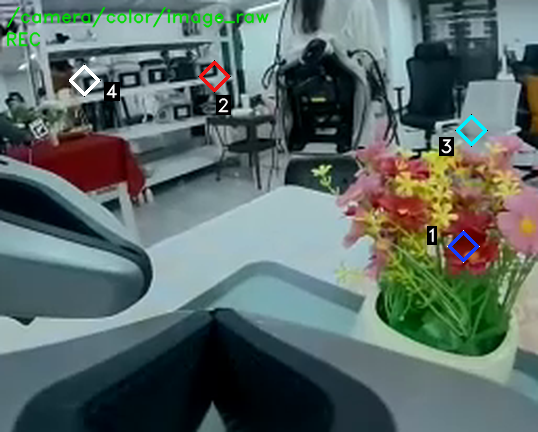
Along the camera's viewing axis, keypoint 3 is 225 cm out.
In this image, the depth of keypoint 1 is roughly 18 cm.
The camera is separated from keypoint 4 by 214 cm.
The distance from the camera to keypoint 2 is 319 cm.
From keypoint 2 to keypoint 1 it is 345 cm.
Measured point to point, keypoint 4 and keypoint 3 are 312 cm apart.
